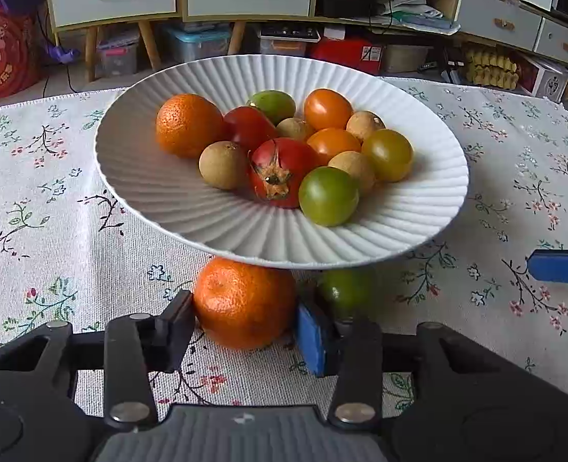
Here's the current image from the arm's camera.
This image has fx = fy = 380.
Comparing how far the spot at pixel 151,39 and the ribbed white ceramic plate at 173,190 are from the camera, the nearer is the ribbed white ceramic plate at 173,190.
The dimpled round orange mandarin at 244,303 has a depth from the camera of 137 mm.
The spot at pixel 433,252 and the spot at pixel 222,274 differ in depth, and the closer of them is the spot at pixel 222,274.
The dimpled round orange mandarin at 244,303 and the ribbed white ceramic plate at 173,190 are 72 mm apart.
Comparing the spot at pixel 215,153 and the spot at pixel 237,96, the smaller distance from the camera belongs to the spot at pixel 215,153.
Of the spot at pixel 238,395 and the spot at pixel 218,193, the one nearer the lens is the spot at pixel 238,395.
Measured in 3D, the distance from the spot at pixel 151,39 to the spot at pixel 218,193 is 1012 mm.
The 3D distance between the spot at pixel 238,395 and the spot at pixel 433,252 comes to 130 mm.
